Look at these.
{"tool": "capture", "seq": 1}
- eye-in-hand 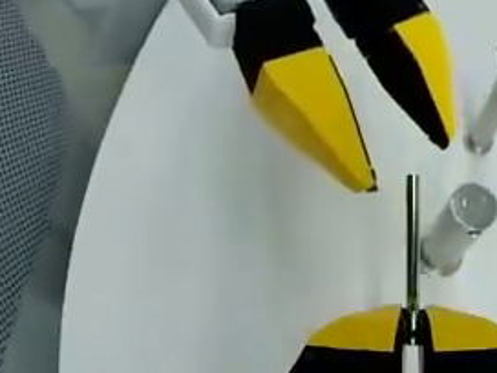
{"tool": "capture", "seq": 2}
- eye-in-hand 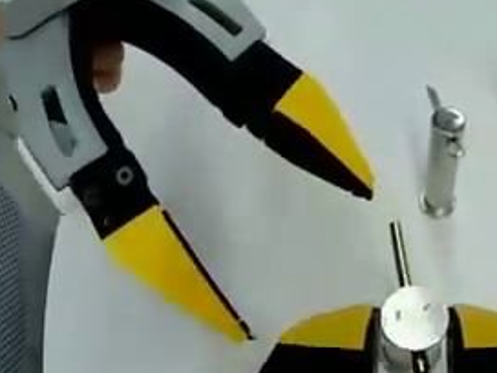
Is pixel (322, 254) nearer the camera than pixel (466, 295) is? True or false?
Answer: false
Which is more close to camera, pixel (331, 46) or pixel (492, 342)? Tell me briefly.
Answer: That's pixel (492, 342).
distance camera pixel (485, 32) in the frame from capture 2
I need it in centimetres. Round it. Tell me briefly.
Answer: I'd estimate 23cm.
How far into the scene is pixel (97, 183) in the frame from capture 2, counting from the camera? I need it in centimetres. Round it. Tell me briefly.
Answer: Around 11cm.
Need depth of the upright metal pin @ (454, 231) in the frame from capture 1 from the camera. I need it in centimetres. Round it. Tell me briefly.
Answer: Close to 13cm.
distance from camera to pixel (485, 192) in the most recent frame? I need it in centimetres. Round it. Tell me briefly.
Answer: Looks like 17cm.
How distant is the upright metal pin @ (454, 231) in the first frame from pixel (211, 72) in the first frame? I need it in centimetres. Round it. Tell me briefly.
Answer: roughly 20cm
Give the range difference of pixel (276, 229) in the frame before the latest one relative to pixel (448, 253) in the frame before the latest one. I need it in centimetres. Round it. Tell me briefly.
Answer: Looks like 6cm.
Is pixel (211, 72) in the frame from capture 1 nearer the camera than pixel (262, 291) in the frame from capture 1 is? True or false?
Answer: false
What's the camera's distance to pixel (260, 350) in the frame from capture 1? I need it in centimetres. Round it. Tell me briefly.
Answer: The camera is 18cm from pixel (260, 350) in the frame from capture 1.
